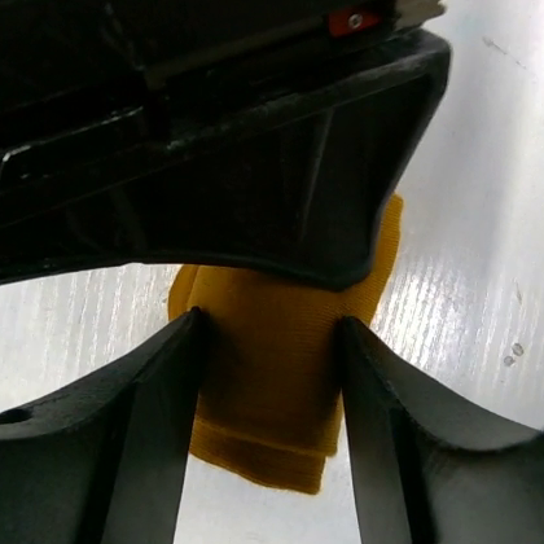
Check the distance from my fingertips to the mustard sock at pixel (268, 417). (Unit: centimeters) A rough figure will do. 3
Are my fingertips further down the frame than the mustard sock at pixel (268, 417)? no
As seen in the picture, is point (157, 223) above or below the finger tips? above
